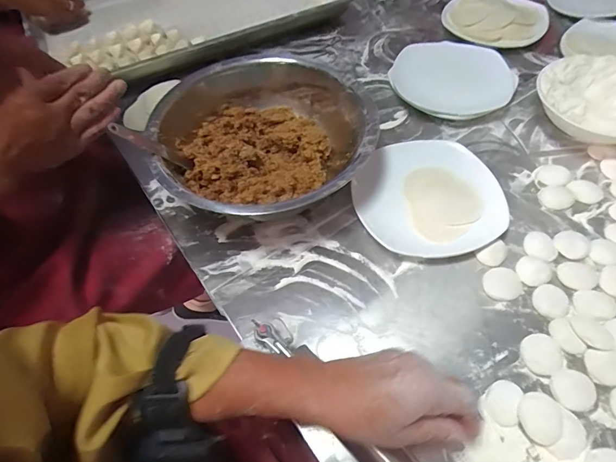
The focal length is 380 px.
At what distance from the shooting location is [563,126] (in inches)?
20.52

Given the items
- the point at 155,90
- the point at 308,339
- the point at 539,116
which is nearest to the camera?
the point at 308,339

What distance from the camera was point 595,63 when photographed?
545 millimetres

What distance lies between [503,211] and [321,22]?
1.633ft

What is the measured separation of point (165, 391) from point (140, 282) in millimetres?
369

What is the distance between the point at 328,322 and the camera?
41.4 centimetres

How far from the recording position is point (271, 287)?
1.439ft

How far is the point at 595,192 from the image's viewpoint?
48.2cm

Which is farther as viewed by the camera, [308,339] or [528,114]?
[528,114]

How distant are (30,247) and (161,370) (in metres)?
0.340

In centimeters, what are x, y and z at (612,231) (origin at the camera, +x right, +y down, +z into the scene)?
(35.9, 0.1, 45.0)

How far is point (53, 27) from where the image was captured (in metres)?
0.792

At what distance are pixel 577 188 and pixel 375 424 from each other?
0.415m

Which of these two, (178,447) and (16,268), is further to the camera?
(16,268)

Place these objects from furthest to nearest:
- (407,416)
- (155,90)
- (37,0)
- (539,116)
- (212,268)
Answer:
1. (37,0)
2. (155,90)
3. (539,116)
4. (212,268)
5. (407,416)

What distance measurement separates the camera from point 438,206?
466 mm

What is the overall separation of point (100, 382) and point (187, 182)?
0.296m

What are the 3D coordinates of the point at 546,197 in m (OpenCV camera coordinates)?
(0.303, -0.043, 0.485)

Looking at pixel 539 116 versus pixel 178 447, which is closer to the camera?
pixel 178 447

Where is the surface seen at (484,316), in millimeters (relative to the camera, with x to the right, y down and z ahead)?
(189, 91, 407)

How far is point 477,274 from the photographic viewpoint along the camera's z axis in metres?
0.431

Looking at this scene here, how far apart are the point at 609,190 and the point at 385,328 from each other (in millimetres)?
347

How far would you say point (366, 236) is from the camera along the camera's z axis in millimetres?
464
